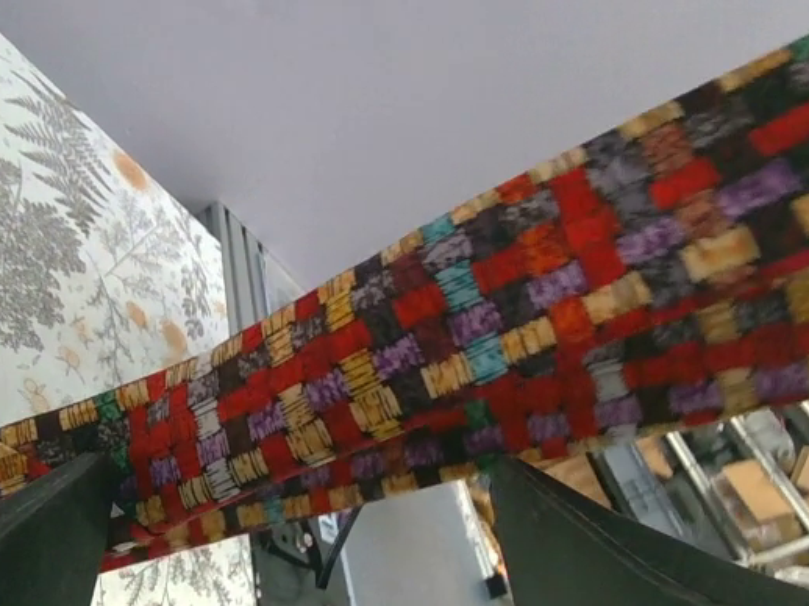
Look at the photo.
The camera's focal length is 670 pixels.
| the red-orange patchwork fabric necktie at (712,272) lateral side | right |
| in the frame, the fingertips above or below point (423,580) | above |
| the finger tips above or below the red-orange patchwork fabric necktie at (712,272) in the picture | below |
